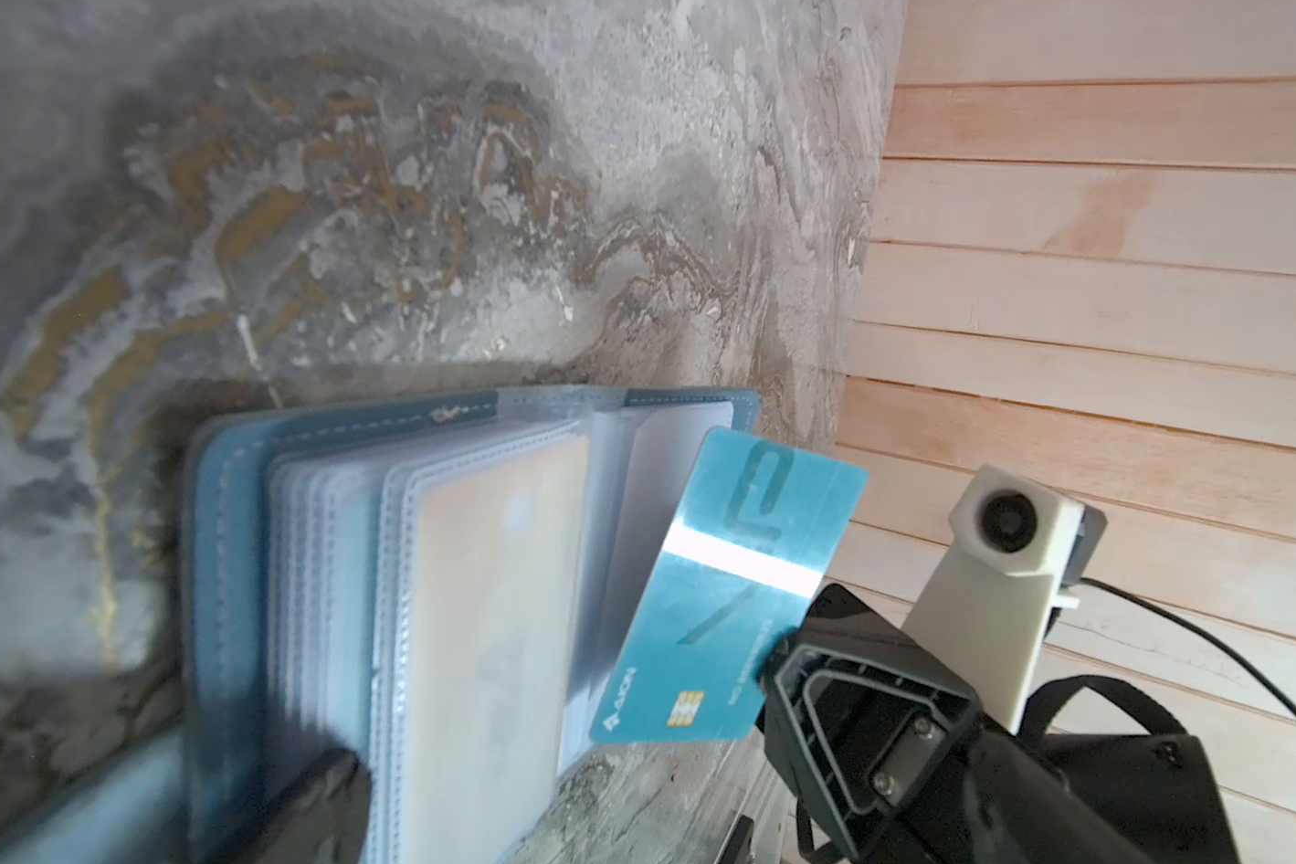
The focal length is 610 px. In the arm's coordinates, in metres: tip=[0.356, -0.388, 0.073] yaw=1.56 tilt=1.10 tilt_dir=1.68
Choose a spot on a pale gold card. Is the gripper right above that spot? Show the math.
Pale gold card: pixel (495, 597)
Going straight down, the gripper lands at: (453, 685)
Offset right in the image ~ 0.013 m
Offset up in the image ~ 0.009 m
Image right, in the arm's axes = (cos(yaw), sin(yaw)) = (cos(1.56), sin(1.56)) = (0.011, 1.000)
Image up, in the arm's axes = (-sin(yaw), cos(yaw)) = (-1.000, 0.011)
Move = offset right * image right + offset up * image up = 0.013 * (0.011, 1.000) + 0.009 * (-1.000, 0.011) = (-0.009, 0.013) m
New position = tip + move = (0.356, -0.388) + (-0.009, 0.013) = (0.347, -0.375) m
Distance to move = sqrt((-0.009)**2 + 0.013**2) = 0.016 m
Lined up (within 0.02 m)? 0.016 < 0.02, so yes
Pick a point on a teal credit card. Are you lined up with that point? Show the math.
Teal credit card: pixel (734, 588)
Going straight down, the gripper lands at: (453, 685)
Offset right in the image ~ 0.066 m
Offset up in the image ~ -0.012 m, after correcting for the viewing angle (in raw pixels, the point is above the landing spot)
Image right, in the arm's axes = (cos(yaw), sin(yaw)) = (cos(1.56), sin(1.56)) = (0.011, 1.000)
Image up, in the arm's axes = (-sin(yaw), cos(yaw)) = (-1.000, 0.011)
Move = offset right * image right + offset up * image up = 0.066 * (0.011, 1.000) + (-0.012) * (-1.000, 0.011) = (0.013, 0.066) m
New position = tip + move = (0.356, -0.388) + (0.013, 0.066) = (0.369, -0.322) m
Distance to move = sqrt(0.013**2 + 0.066**2) = 0.067 m
Lined up (within 0.02 m)? 0.067 >= 0.02, so no
